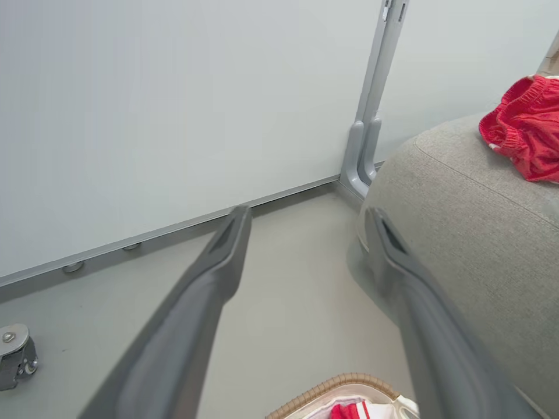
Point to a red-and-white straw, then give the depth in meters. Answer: Red-and-white straw not found
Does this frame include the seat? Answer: Yep
